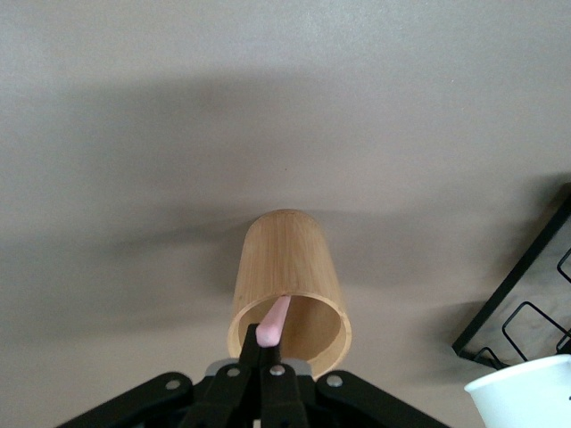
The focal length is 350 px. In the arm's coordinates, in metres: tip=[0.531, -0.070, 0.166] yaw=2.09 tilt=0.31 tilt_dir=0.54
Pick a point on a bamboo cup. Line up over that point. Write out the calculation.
Bamboo cup: pixel (287, 281)
Where the gripper would land: (267, 302)
Error right in the image ~ 0.013 m
Error up in the image ~ -0.008 m, ignoring height (the point only appears above the landing spot because of the viewpoint)
Image right, in the arm's axes = (cos(yaw), sin(yaw)) = (cos(2.09), sin(2.09)) = (-0.496, 0.868)
Image up, in the arm's axes = (-sin(yaw), cos(yaw)) = (-0.868, -0.496)
Move = error right * image right + error up * image up = 0.013 * (-0.496, 0.868) + (-0.008) * (-0.868, -0.496) = (0.000, 0.015) m
Target = tip + move = (0.531, -0.070) + (0.000, 0.015) = (0.531, -0.055) m
Length of the move = sqrt(0.000**2 + 0.015**2) = 0.015 m
Lined up to begin with (within 0.02 m)? 0.015 < 0.02, so yes
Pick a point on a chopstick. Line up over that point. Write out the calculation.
Chopstick: pixel (273, 322)
Where the gripper would land: (267, 302)
Error right in the image ~ 0.005 m
Error up in the image ~ 0.012 m, ignoring height (the point only appears below the landing spot because of the viewpoint)
Image right, in the arm's axes = (cos(yaw), sin(yaw)) = (cos(2.09), sin(2.09)) = (-0.496, 0.868)
Image up, in the arm's axes = (-sin(yaw), cos(yaw)) = (-0.868, -0.496)
Move = error right * image right + error up * image up = 0.005 * (-0.496, 0.868) + 0.012 * (-0.868, -0.496) = (-0.013, -0.002) m
Target = tip + move = (0.531, -0.070) + (-0.013, -0.002) = (0.518, -0.072) m
Length of the move = sqrt((-0.013)**2 + (-0.002)**2) = 0.013 m
Lined up to begin with (within 0.02 m)? 0.013 < 0.02, so yes
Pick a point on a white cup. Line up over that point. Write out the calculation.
White cup: pixel (526, 396)
Where the gripper would land: (267, 302)
Error right in the image ~ 0.204 m
Error up in the image ~ -0.126 m
Image right, in the arm's axes = (cos(yaw), sin(yaw)) = (cos(2.09), sin(2.09)) = (-0.496, 0.868)
Image up, in the arm's axes = (-sin(yaw), cos(yaw)) = (-0.868, -0.496)
Move = error right * image right + error up * image up = 0.204 * (-0.496, 0.868) + (-0.126) * (-0.868, -0.496) = (0.008, 0.240) m
Target = tip + move = (0.531, -0.070) + (0.008, 0.240) = (0.539, 0.170) m
Length of the move = sqrt(0.008**2 + 0.240**2) = 0.240 m
Lined up to begin with (within 0.02 m)? 0.240 >= 0.02, so no
